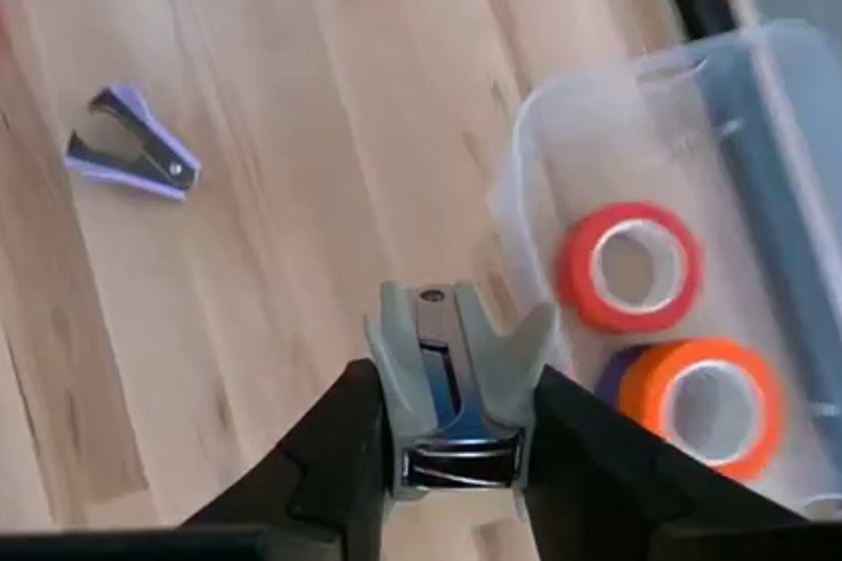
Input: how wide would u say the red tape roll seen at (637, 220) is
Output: approximately 6.4 centimeters
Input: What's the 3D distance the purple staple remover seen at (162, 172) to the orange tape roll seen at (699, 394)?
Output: approximately 25.9 centimeters
